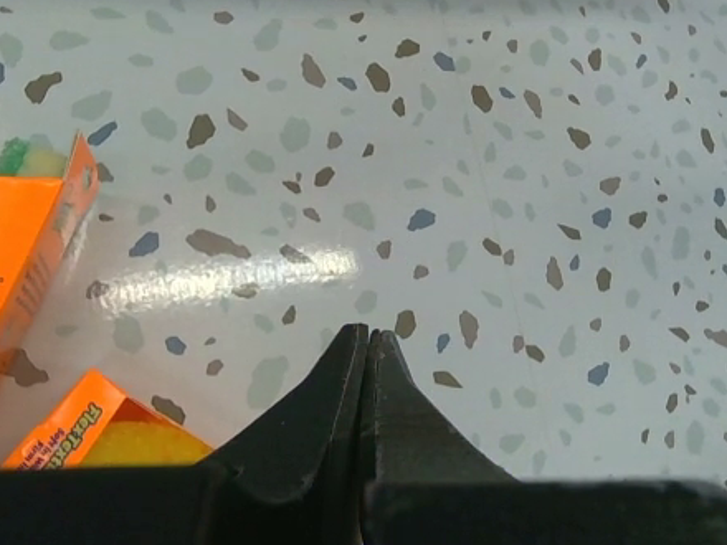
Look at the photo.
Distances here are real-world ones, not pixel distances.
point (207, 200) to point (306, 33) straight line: 11.6 cm
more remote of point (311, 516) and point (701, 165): point (701, 165)
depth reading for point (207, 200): 32.2 cm
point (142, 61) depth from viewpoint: 32.4 cm
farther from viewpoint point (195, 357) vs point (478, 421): point (478, 421)
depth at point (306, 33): 36.1 cm
